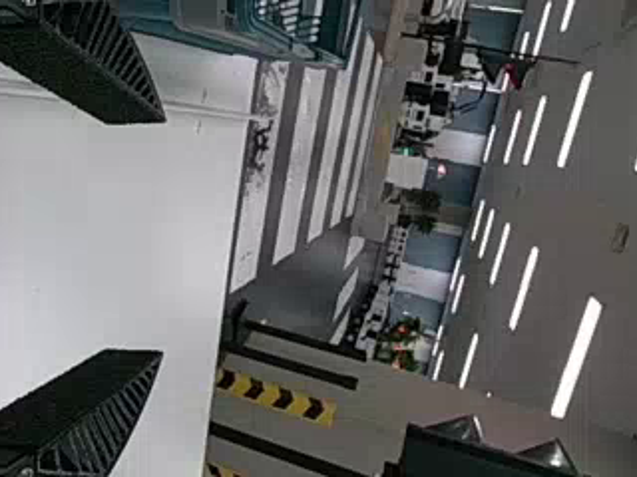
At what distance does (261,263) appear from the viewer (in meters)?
3.146

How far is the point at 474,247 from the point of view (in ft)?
38.369

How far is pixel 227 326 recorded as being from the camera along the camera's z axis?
8.918ft

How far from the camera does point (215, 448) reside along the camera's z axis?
2707mm

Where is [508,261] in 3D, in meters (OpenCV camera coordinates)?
(3.349, 0.405, 7.590)

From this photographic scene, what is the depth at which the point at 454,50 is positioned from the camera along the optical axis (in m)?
9.048

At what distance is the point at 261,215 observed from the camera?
2921 mm

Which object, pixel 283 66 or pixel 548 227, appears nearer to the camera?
pixel 283 66

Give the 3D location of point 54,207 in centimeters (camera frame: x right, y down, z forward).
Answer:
(-21.3, -2.5, 34.6)

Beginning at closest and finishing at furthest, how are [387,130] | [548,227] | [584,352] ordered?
[584,352]
[548,227]
[387,130]

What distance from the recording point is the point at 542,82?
325.10 inches

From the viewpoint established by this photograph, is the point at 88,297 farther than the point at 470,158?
No

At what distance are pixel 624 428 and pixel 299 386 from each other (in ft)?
7.416

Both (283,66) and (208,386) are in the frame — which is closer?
(208,386)

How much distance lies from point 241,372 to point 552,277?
410.8 cm

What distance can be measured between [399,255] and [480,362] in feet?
25.054

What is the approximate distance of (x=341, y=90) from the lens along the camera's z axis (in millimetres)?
4165

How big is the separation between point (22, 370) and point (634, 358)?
12.148ft

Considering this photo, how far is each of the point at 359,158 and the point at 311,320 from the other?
91.60 inches

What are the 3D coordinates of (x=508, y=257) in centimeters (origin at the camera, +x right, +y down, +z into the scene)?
(338.6, 33.8, 767.5)

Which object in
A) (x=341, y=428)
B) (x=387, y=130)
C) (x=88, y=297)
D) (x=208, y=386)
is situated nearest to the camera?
(x=88, y=297)

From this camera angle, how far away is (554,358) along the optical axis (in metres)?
4.449

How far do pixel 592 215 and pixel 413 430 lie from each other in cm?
374.4
